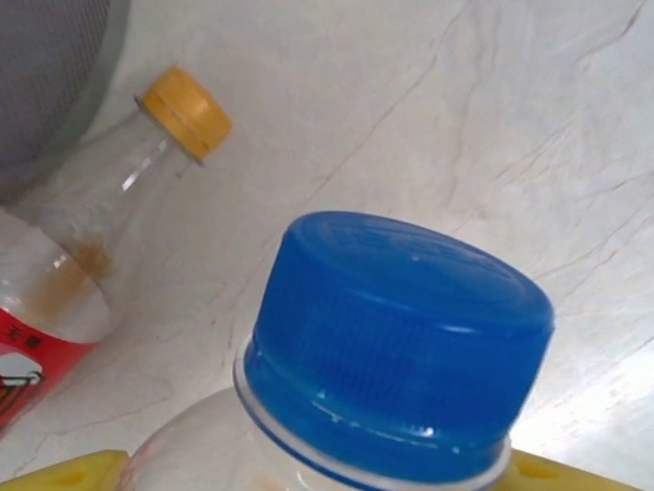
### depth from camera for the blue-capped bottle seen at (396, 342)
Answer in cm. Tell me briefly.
6.8 cm, roughly.

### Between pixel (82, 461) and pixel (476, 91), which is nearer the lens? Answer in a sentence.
The nearer one is pixel (82, 461).

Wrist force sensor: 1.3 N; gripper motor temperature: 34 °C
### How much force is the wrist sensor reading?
The wrist force sensor reads 1.3 N.

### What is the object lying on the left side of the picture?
A clear plastic bottle

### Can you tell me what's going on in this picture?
A bottle with a blue cap is close to the camera between yellow gripper fingers, with another bottle with an orange cap on a pale, veined surface and part of a round grey mesh object in the corner.

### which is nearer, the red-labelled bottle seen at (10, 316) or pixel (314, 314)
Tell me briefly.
Closer: pixel (314, 314)

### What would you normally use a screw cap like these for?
Sealing a bottle

